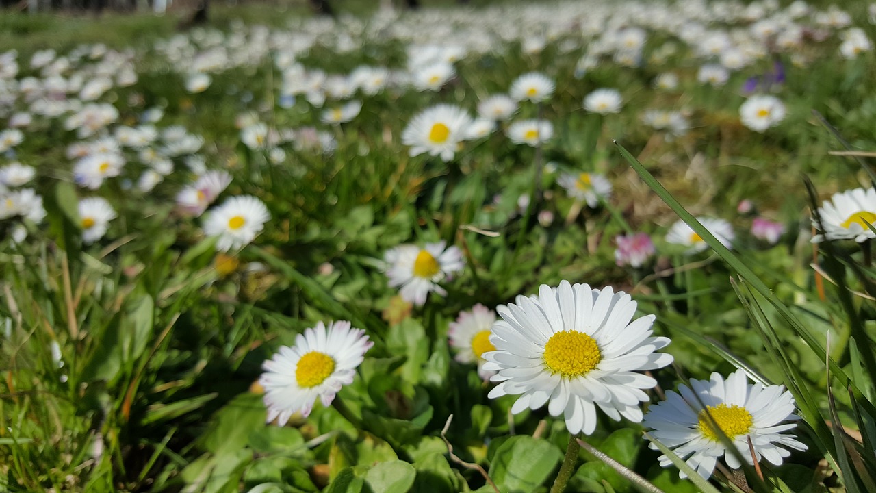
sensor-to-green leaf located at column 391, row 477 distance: 0.093 meters
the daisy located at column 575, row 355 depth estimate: 0.080 meters
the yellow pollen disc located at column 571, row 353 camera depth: 0.080 meters
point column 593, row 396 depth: 0.074 meters
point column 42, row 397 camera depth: 0.109 meters
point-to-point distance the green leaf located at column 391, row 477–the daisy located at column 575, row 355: 0.036 meters
